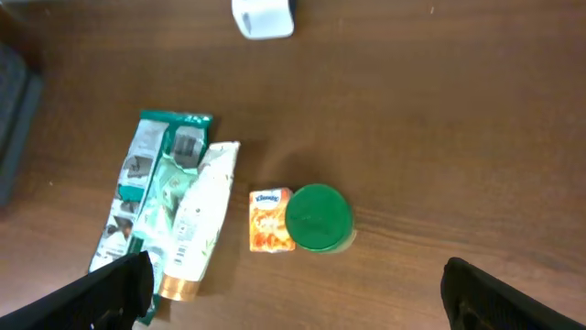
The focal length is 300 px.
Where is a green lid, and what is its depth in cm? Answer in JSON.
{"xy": [318, 214], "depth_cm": 29.5}
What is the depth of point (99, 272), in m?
0.077
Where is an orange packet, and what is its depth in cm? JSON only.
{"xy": [271, 239], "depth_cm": 36.2}
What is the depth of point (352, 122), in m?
0.405
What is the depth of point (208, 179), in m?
0.401
